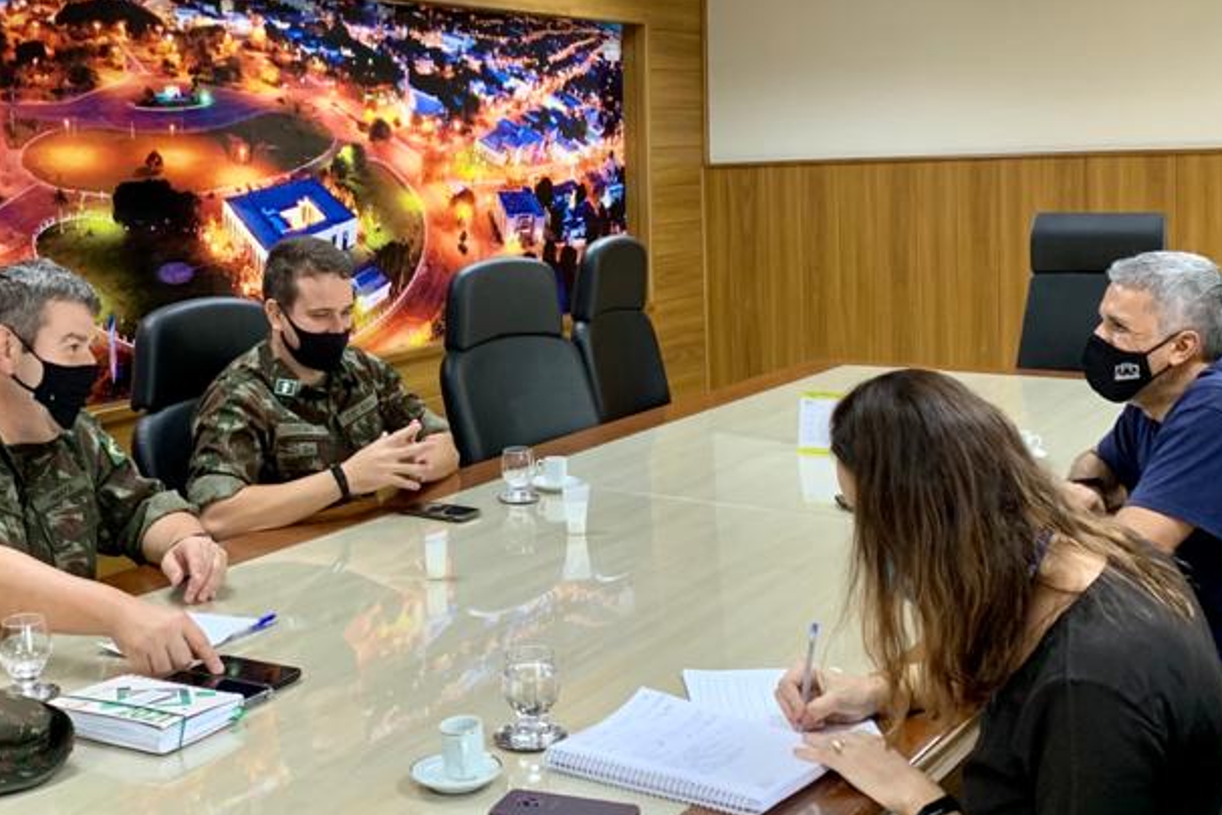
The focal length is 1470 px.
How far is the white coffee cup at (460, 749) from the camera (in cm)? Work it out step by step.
Opposite edges: (462, 714), (462, 783)
Actual size ~ 8.0 cm
Apparent size = 783 - 714 = 69 px
Distance from the camera = focal length * actual size / apparent size = 1470 * 8.0 / 69 = 170.4 cm
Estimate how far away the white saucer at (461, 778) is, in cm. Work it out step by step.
Opposite edges: (410, 776), (501, 774)
Actual size ~ 10.5 cm
Apparent size = sqrt((501 - 410)**2 + (776 - 774)**2) = 91 px
Distance from the camera = focal length * actual size / apparent size = 1470 * 10.5 / 91 = 169.6 cm
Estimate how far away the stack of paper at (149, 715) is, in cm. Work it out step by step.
Opposite edges: (58, 696), (222, 731)
Actual size ~ 21.2 cm
Apparent size = sqrt((222 - 58)**2 + (731 - 696)**2) = 168 px
Distance from the camera = focal length * actual size / apparent size = 1470 * 21.2 / 168 = 185.5 cm
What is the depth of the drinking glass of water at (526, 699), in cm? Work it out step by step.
Opposite edges: (535, 643), (523, 755)
Actual size ~ 14.0 cm
Apparent size = sqrt((535 - 523)**2 + (755 - 643)**2) = 113 px
Distance from the camera = focal length * actual size / apparent size = 1470 * 14.0 / 113 = 182.1 cm
